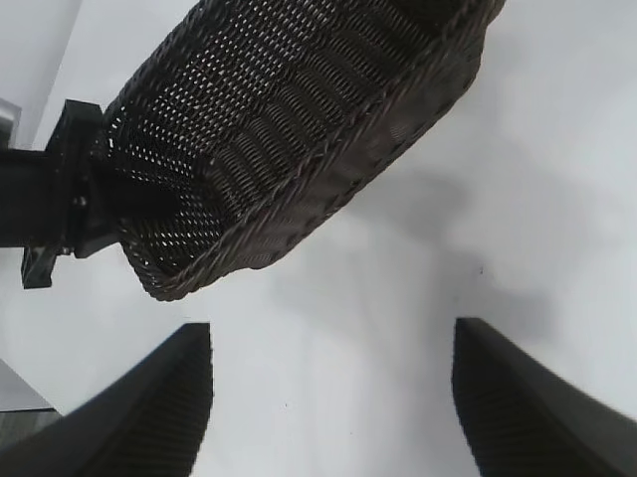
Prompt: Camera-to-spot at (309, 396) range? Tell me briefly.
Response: Somewhere near 36.9cm.

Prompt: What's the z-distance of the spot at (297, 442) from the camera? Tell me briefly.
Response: About 36.5cm.

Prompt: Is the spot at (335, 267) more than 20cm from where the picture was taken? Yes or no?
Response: yes

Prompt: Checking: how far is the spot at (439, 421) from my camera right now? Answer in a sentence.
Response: I'd say 31.1cm.

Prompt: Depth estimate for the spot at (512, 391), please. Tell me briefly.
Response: Somewhere near 8.9cm.

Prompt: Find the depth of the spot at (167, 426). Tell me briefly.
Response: About 9.4cm.

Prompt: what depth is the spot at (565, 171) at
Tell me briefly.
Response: Close to 30.9cm.

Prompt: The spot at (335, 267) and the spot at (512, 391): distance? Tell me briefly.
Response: Around 29.1cm.

